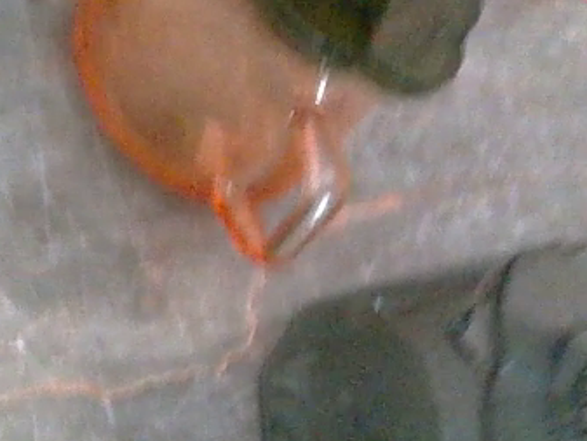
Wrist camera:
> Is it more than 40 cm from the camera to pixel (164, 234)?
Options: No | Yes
No
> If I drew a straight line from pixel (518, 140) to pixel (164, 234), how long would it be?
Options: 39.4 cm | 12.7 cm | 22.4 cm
22.4 cm
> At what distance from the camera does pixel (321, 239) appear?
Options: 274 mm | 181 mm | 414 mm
274 mm
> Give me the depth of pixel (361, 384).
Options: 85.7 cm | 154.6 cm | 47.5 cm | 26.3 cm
26.3 cm
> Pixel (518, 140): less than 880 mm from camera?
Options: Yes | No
Yes
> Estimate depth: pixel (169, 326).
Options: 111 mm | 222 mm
222 mm
